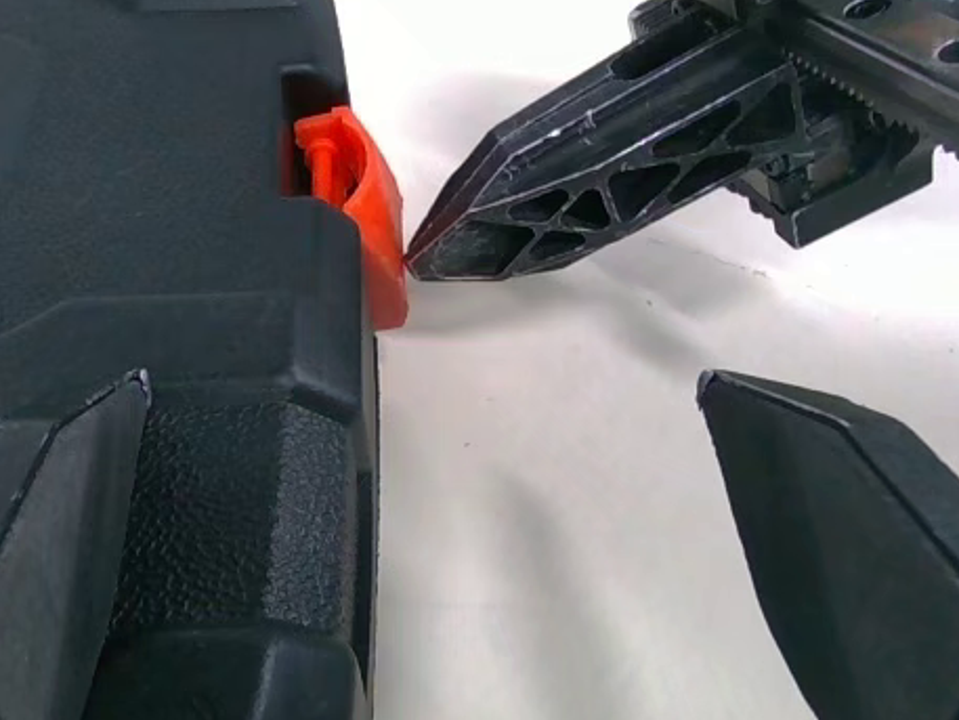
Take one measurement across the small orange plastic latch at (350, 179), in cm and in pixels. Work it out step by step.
Actual size ≈ 3.9 cm
Endpoints: (321, 115), (406, 298)
Size in the image = √((406 - 321)² + (298 - 115)²) = 202 px
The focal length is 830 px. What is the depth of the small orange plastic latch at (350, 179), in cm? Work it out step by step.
Depth = focal length · actual size / size in the image = 830 · 3.9 / 202 = 16.0 cm
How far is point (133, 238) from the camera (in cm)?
12.4
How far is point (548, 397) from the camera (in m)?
0.184
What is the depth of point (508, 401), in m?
0.183
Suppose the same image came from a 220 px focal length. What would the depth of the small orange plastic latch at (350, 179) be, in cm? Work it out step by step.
Depth = focal length · actual size / size in the image = 220 · 3.9 / 202 = 4.2 cm
